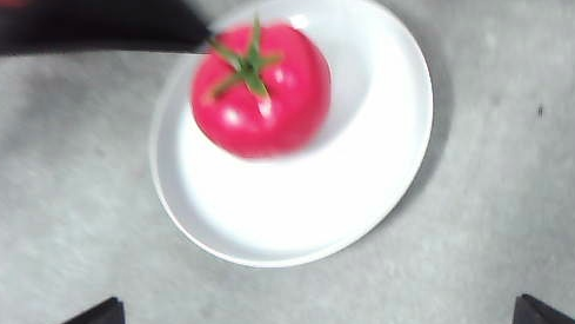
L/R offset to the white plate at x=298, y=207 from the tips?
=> Left 0.013 meters.
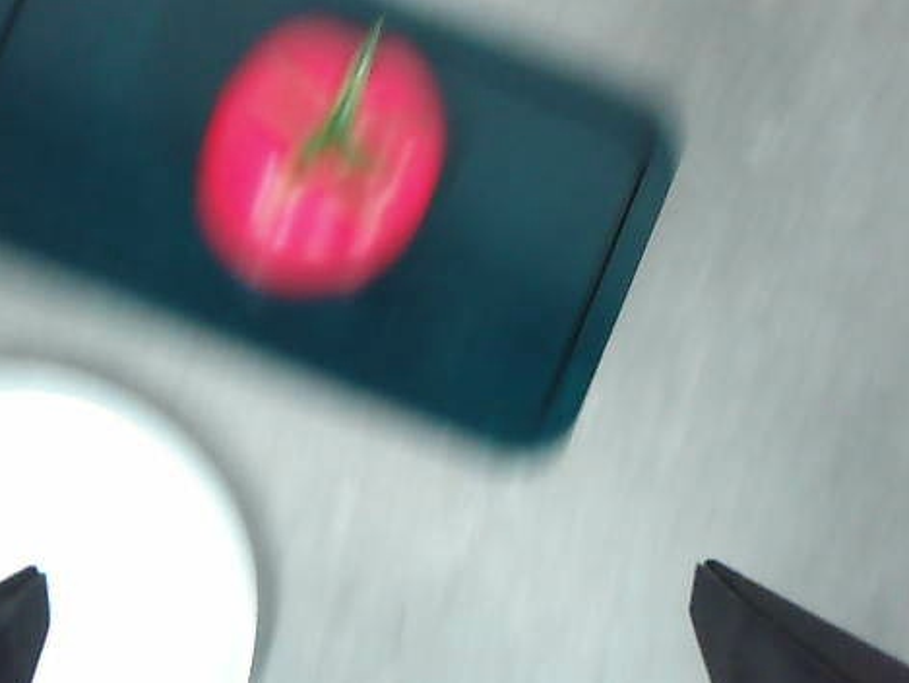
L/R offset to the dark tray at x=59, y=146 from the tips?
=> Left 0.117 meters.
